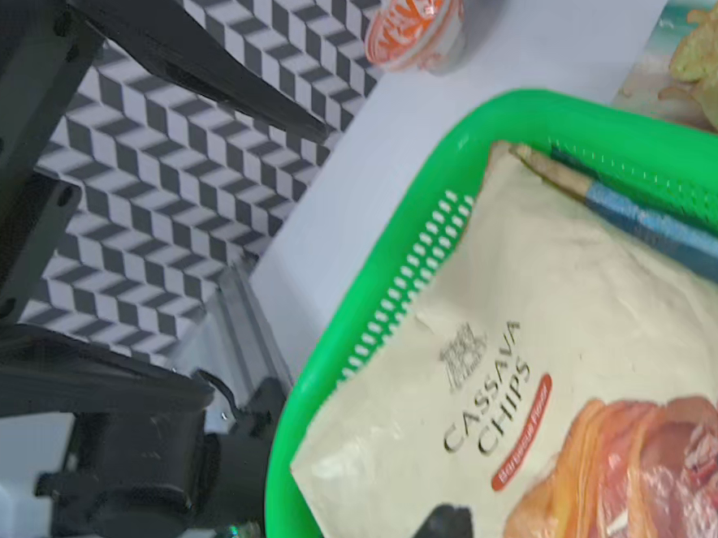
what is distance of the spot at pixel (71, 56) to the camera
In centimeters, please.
21.2 centimeters, roughly.

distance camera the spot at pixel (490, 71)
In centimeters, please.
I'd say 46.1 centimeters.

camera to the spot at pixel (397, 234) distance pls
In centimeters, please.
That's 34.8 centimeters.

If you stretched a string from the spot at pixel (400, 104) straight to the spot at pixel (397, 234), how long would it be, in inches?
10.2 inches

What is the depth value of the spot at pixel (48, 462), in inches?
I'd say 15.7 inches.

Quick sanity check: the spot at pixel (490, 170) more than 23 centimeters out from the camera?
yes

